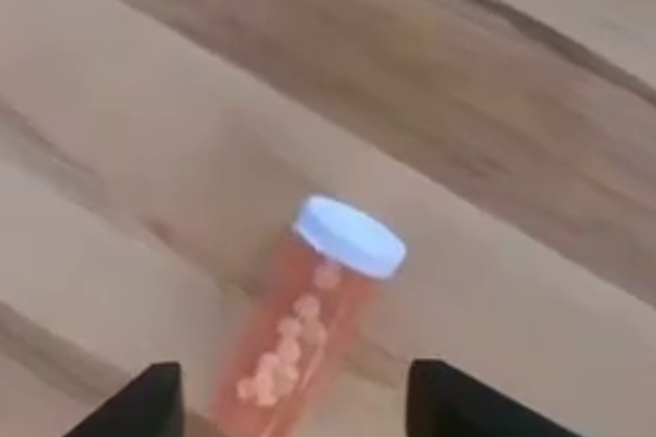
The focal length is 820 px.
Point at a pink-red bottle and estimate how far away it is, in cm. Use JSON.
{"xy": [296, 334], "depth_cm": 21.8}
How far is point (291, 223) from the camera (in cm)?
21.0
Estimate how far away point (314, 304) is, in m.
0.215
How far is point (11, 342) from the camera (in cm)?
23.0
